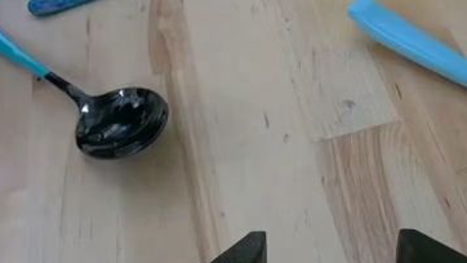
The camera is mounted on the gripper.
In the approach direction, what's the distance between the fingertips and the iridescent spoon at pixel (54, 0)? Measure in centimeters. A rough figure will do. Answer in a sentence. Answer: The forward distance from the fingertips along the tool axis to the iridescent spoon at pixel (54, 0) is 17 cm.
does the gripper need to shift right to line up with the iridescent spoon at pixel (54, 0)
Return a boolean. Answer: false
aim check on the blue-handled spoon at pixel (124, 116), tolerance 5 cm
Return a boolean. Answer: false
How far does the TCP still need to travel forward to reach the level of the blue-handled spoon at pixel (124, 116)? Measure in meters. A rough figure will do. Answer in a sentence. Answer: In the gripper's forward direction, the gap from the tips to the blue-handled spoon at pixel (124, 116) measures 0.09 m.
